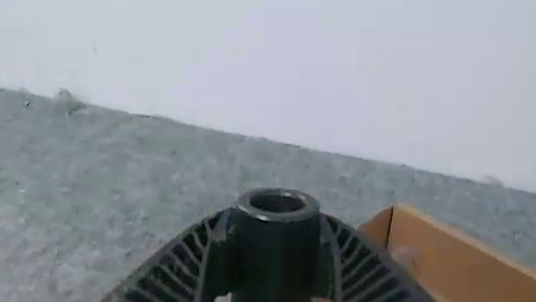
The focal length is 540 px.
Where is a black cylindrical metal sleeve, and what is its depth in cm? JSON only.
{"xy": [278, 226], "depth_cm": 11.3}
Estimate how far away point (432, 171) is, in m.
0.471
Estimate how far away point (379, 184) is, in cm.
44.6
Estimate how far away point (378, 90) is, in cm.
46.4
